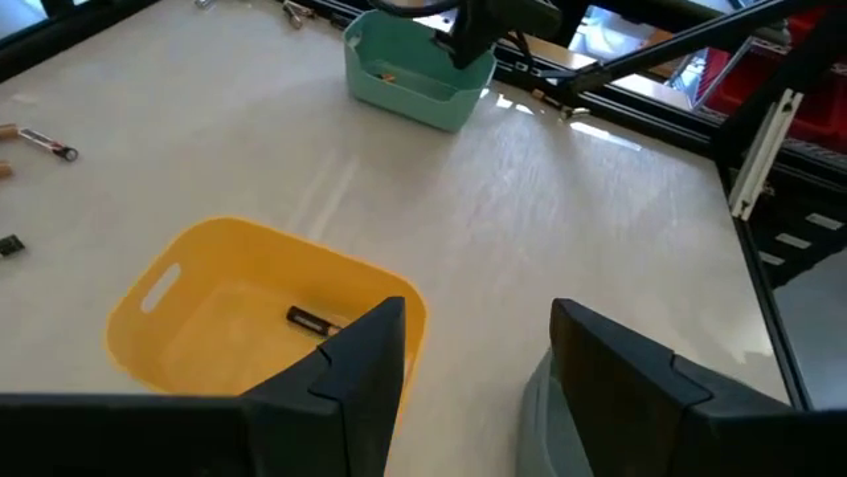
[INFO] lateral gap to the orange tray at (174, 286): 16 cm left.
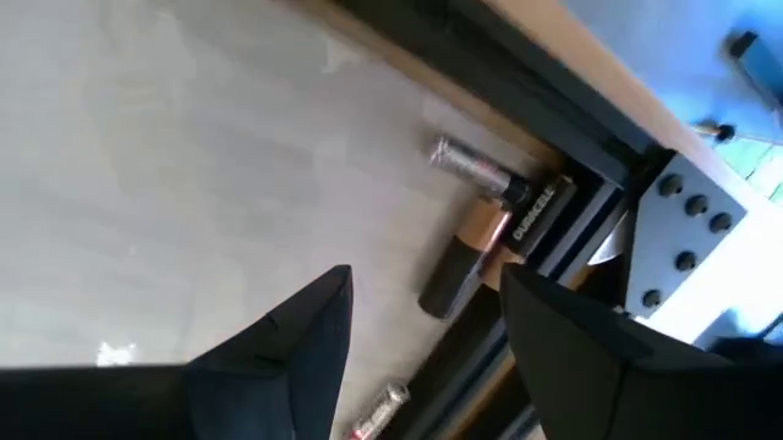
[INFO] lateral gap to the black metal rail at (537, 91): 3 cm right.
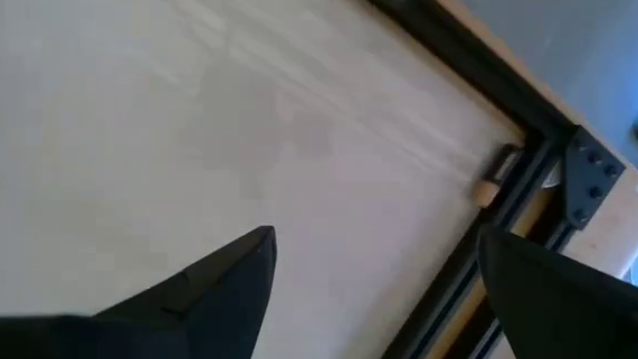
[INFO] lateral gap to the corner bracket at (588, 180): 18 cm right.
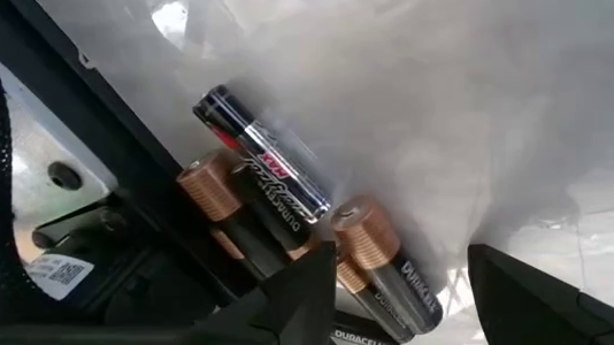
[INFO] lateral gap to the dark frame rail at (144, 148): 8 cm left.
